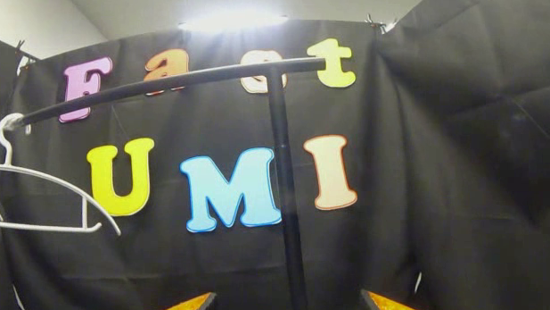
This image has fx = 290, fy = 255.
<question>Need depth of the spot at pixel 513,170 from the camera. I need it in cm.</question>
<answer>About 48 centimeters</answer>
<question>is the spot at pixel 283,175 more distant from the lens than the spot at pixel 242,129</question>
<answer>No</answer>
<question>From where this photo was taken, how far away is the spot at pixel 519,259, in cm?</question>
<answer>About 42 centimeters</answer>
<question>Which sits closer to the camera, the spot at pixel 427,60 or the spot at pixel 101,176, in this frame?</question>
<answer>The spot at pixel 427,60</answer>
